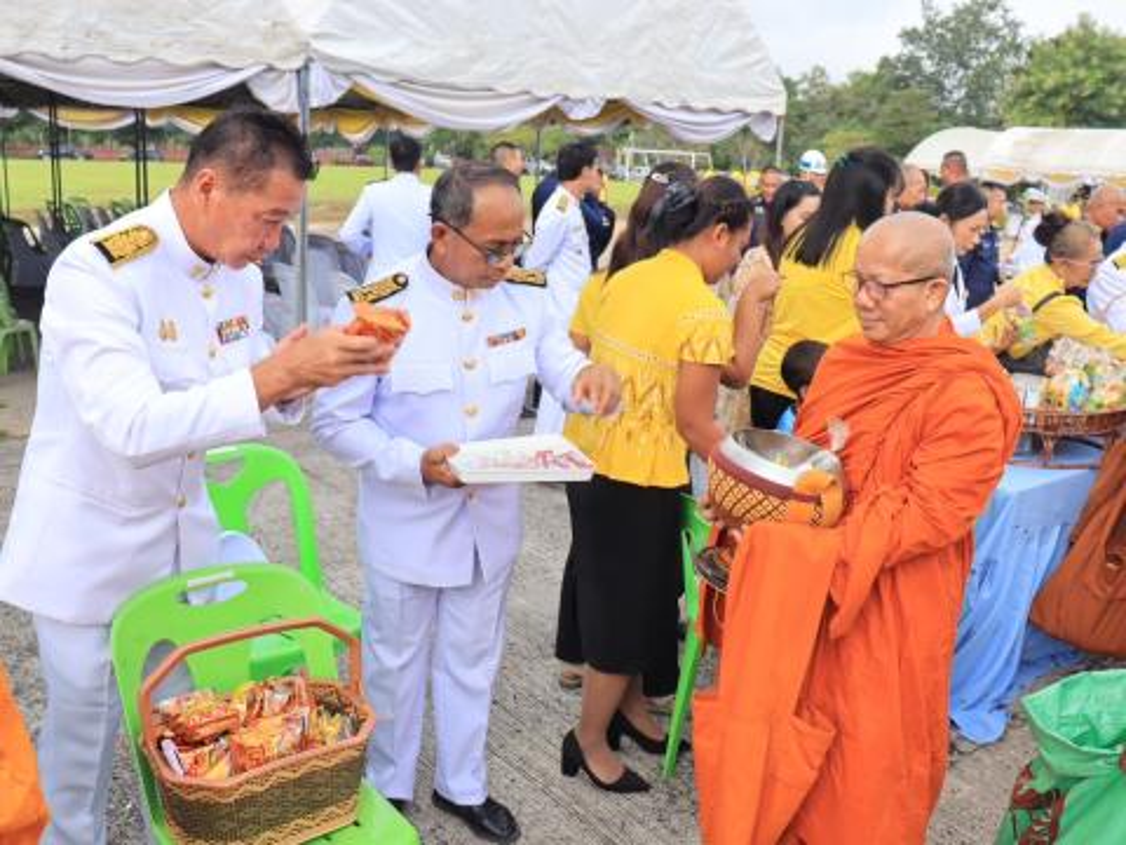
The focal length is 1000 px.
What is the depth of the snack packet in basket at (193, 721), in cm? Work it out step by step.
Opposite edges: (160, 733), (235, 706)
True span ≈ 15.5 cm
Span in pixels = sqrt((235 - 160)^2 + (733 - 706)^2) = 80 px
Distance = focal length * true span / span in pixels = 1000 * 15.5 / 80 = 193.8 cm
